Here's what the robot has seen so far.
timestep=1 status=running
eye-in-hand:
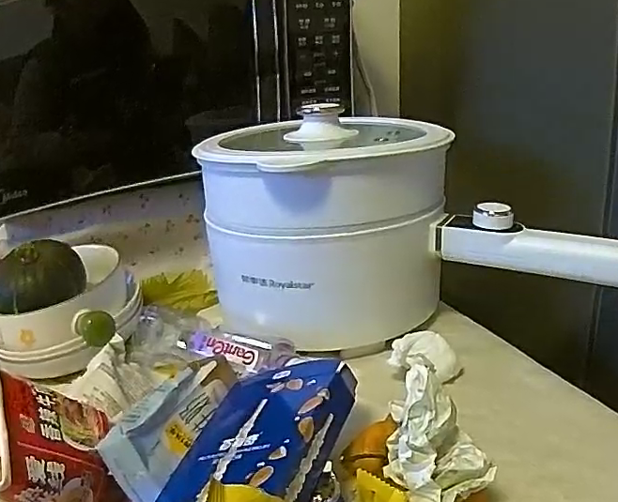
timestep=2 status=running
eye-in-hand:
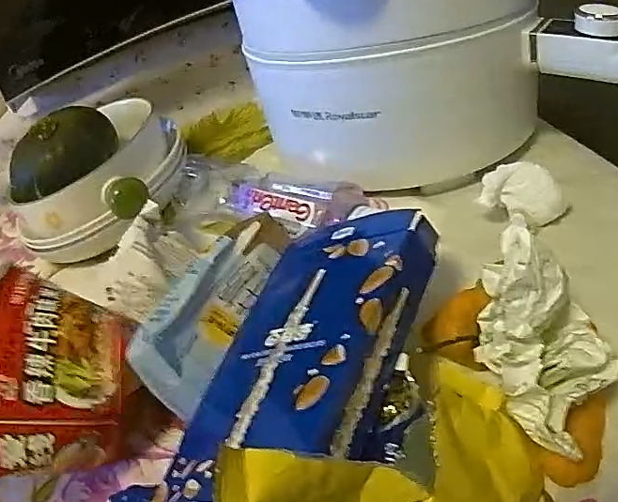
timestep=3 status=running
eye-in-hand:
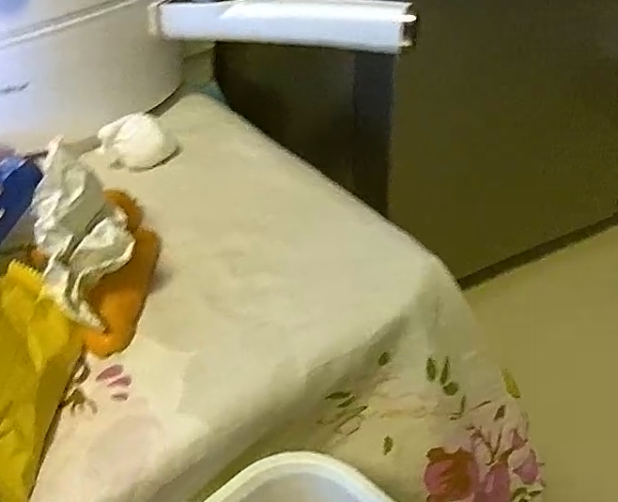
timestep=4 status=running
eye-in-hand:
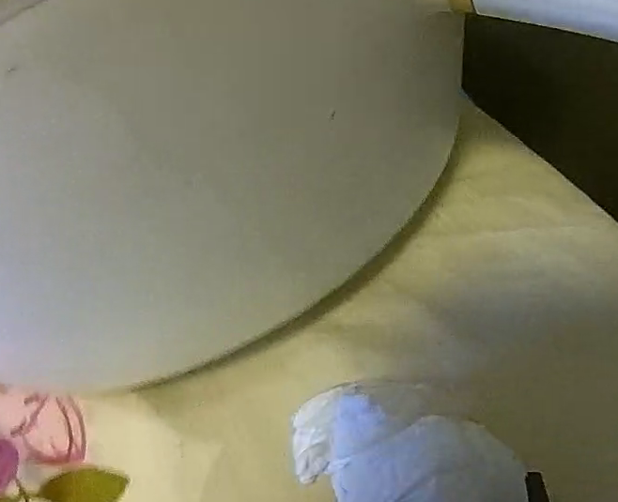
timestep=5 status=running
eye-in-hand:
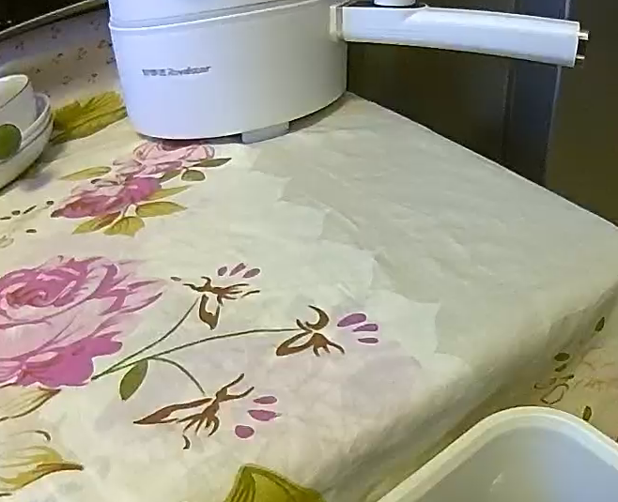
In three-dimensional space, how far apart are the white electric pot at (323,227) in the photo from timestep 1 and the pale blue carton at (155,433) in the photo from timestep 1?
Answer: Estimated: 19.5 cm.
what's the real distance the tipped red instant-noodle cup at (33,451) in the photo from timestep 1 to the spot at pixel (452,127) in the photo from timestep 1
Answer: That's roughly 67.0 cm.
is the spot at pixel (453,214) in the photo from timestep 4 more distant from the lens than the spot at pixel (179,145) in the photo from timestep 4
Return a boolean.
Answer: True
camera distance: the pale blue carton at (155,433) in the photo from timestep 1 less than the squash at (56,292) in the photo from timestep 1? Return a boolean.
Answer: True
